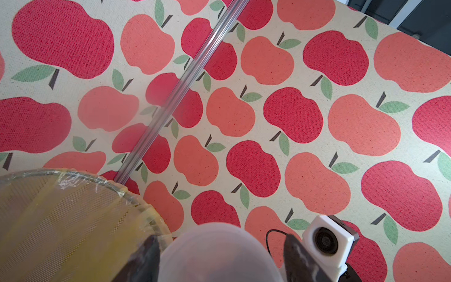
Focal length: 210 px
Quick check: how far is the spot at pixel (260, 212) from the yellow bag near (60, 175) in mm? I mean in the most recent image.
532
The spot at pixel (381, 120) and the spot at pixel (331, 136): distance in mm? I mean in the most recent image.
132
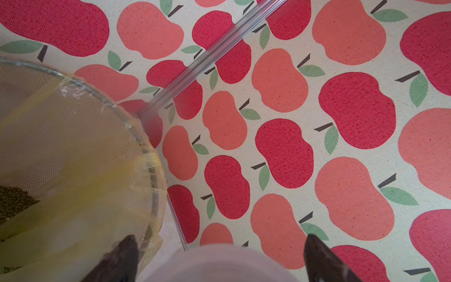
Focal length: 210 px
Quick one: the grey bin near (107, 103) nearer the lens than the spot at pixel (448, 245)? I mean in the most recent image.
yes
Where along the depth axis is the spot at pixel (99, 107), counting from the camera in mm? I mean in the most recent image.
270
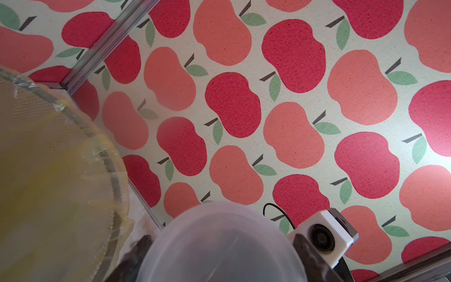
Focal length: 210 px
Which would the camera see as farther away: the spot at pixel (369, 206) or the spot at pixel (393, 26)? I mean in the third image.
spot at pixel (369, 206)
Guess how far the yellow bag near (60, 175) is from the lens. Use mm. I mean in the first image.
286
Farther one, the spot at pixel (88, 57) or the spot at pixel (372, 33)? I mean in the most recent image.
spot at pixel (88, 57)
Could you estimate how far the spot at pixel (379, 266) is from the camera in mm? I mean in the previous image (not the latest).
489
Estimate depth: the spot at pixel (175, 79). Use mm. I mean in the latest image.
606
